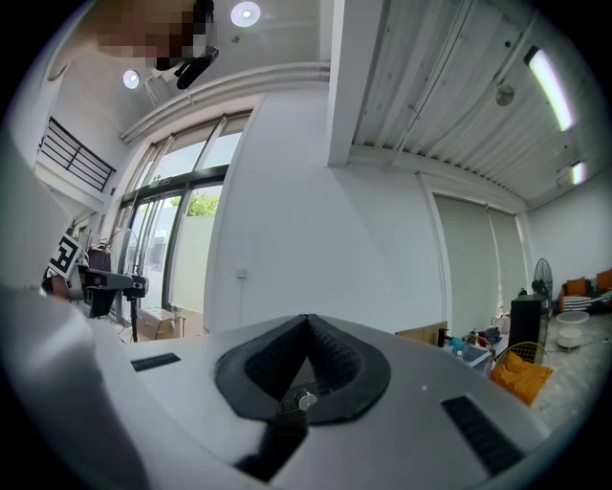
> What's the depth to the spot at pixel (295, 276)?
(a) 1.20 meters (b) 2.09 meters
a
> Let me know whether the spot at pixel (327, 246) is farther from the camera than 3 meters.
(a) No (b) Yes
a
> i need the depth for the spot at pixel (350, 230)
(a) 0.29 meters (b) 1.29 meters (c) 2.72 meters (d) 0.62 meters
b
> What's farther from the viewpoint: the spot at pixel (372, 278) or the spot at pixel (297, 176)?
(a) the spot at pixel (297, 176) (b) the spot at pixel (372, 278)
a
